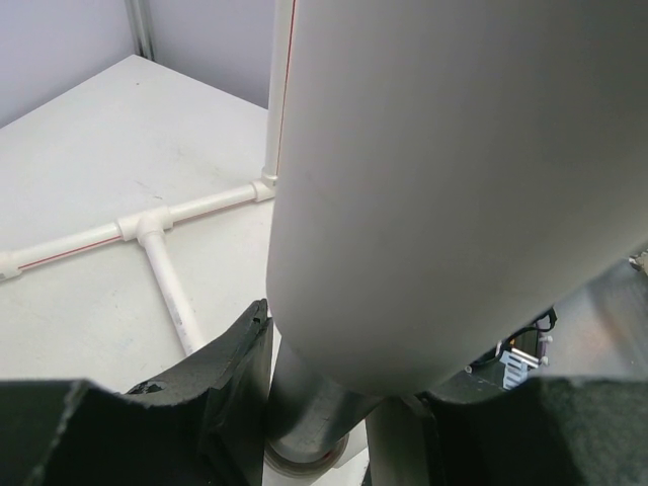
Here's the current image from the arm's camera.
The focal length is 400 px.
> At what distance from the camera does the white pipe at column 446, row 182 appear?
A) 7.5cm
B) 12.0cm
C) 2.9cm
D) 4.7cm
D
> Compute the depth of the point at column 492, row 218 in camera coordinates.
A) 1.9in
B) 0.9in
A
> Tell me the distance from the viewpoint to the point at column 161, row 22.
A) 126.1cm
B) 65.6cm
B
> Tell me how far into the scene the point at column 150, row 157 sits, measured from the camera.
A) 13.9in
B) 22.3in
B
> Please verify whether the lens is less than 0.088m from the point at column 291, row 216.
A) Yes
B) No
A
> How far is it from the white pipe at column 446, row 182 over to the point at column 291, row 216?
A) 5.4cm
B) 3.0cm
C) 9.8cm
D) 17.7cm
B
